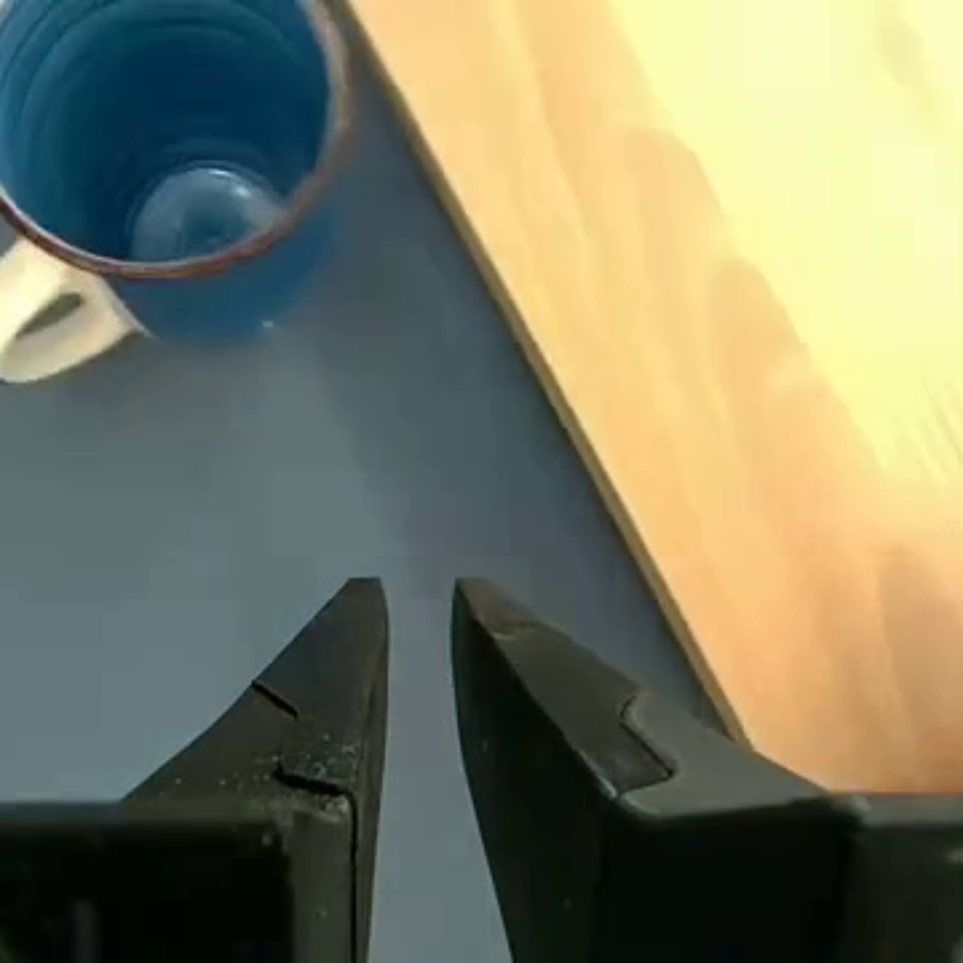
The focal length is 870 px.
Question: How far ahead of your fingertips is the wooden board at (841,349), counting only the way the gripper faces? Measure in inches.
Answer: approx. 6 inches

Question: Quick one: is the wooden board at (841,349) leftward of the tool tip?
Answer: no

